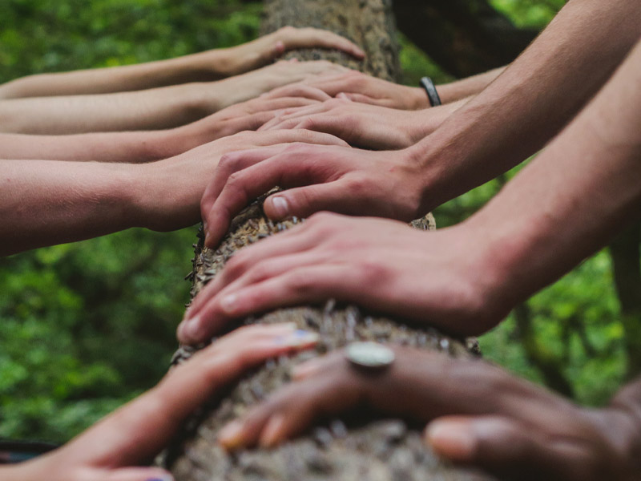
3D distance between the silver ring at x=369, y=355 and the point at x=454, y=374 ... 41 mm
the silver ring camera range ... 398 mm
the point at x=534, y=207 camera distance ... 457 mm
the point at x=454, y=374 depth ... 398 mm
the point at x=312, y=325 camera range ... 444 mm
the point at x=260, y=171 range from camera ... 591 mm
